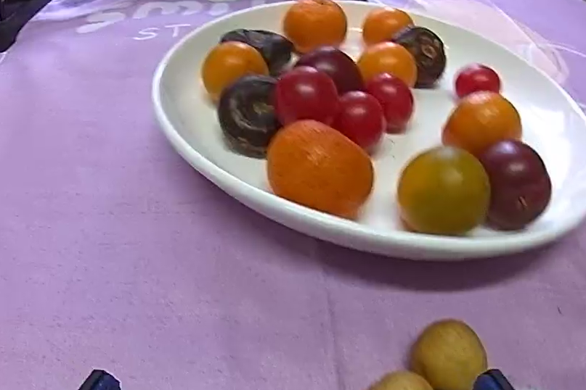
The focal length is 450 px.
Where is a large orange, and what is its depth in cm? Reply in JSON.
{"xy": [319, 167], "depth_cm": 16.5}
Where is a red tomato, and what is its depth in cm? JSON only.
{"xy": [392, 92], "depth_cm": 22.4}
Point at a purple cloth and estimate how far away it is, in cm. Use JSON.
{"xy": [4, 233], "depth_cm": 18.3}
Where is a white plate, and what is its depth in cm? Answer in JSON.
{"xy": [557, 128], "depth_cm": 24.0}
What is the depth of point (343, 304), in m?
0.173
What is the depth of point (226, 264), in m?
0.182
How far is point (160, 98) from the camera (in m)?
0.200
